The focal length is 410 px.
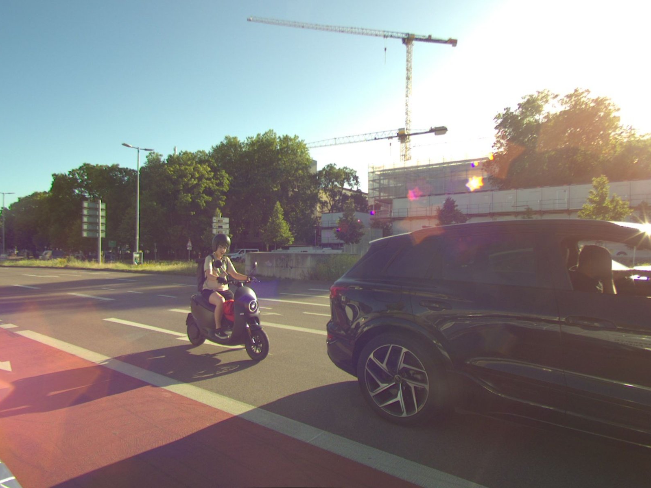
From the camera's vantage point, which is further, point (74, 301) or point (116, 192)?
point (116, 192)

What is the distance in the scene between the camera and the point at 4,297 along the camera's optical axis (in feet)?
41.3

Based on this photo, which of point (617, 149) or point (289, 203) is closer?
point (617, 149)

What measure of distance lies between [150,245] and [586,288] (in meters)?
73.1

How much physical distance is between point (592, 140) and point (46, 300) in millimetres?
54826

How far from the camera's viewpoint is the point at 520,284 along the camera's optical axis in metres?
2.95

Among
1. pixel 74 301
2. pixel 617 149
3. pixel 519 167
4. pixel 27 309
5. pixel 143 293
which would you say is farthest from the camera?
pixel 519 167

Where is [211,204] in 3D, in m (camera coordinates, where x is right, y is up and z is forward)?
(-18.60, 6.25, 64.63)

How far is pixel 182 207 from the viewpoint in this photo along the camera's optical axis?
58.8 meters

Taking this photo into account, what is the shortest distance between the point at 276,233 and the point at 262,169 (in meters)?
40.6

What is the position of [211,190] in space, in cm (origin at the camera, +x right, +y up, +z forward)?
(-1864, 849, 6480)

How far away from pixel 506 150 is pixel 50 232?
80.7 metres

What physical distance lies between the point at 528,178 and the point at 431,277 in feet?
183

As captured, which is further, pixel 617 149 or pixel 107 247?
pixel 107 247

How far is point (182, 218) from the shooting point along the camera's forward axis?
202ft

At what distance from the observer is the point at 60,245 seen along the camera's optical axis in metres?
73.4

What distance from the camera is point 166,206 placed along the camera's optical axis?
200 feet

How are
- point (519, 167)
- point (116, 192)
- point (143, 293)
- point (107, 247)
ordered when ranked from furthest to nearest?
point (116, 192) > point (107, 247) > point (519, 167) > point (143, 293)

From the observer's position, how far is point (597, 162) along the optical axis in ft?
181

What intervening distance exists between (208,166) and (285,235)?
117 feet

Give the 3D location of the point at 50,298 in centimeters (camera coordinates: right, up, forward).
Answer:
(-859, -167, 1207)

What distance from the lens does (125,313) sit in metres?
9.24

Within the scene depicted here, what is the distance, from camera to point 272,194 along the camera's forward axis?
7731 centimetres
